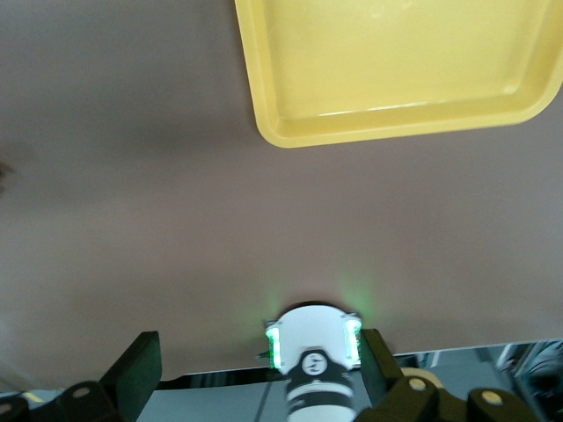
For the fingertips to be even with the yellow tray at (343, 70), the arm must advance 0.233 meters.
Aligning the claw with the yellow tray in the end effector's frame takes 0.079 meters right and 0.190 meters up.
